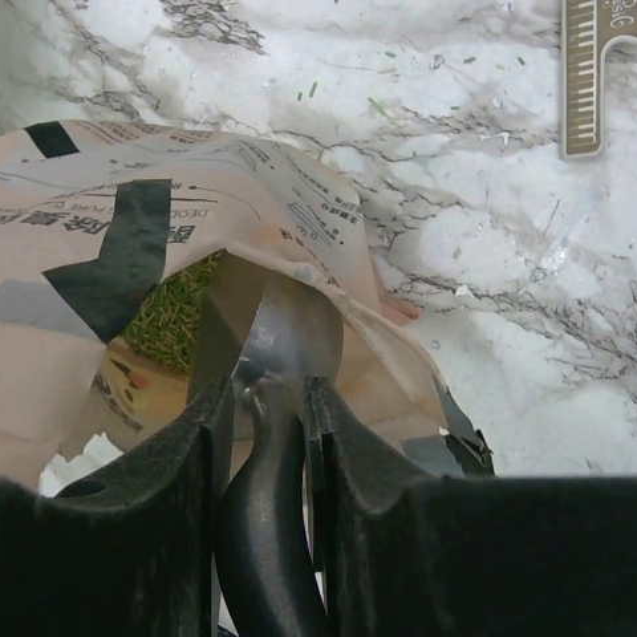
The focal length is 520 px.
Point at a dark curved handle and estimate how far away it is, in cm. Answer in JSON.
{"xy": [263, 563], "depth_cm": 9.2}
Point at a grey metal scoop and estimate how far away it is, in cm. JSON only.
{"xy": [270, 332], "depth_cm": 16.4}
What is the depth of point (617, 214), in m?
0.293
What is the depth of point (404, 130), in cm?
30.8
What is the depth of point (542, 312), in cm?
31.1
